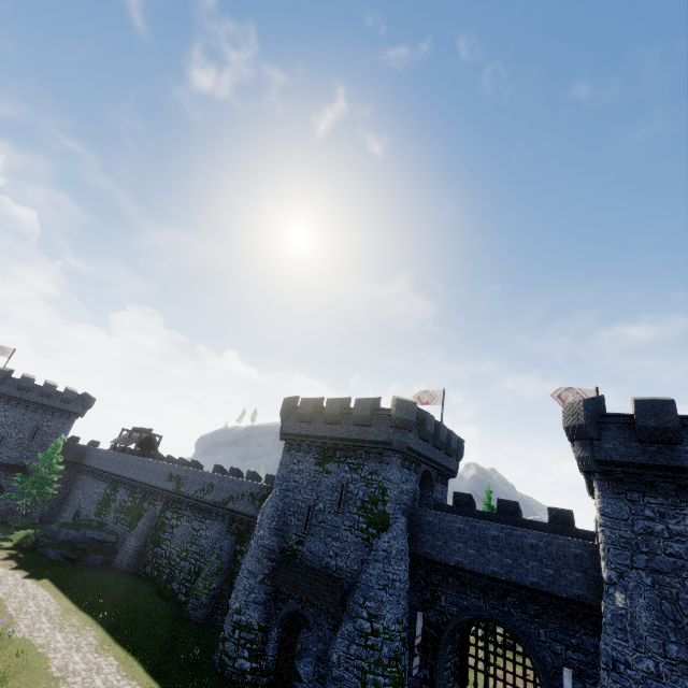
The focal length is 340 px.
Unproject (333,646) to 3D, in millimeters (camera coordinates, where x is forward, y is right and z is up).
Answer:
(18156, -539, -15972)

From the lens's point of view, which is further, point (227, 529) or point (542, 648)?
point (227, 529)

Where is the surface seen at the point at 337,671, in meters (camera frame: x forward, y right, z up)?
(17.27, -0.35, -16.43)

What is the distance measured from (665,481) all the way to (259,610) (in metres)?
22.7

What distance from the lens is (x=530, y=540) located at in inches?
713

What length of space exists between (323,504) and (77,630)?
1643 centimetres

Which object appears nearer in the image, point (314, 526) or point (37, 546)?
point (314, 526)

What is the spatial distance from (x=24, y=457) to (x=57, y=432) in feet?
14.1

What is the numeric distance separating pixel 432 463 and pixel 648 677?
13.9m

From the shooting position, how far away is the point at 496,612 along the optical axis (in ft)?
59.0

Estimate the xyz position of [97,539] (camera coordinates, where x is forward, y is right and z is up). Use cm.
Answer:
(3503, -2512, -1987)

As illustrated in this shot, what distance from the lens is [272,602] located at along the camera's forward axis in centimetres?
2164

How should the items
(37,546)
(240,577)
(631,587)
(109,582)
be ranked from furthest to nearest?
1. (37,546)
2. (109,582)
3. (240,577)
4. (631,587)

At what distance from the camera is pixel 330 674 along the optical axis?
57.6ft

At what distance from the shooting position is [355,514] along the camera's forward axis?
2116 centimetres

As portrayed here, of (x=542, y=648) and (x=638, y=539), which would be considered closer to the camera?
(x=638, y=539)

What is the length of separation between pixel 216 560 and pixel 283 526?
9.29m

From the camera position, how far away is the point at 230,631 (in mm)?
21109

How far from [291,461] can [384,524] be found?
866 centimetres

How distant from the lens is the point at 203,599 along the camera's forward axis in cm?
2658

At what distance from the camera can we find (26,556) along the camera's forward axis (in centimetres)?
3192

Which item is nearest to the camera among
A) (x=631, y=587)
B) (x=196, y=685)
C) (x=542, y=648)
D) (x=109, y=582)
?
(x=631, y=587)

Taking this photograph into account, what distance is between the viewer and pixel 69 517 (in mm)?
47062
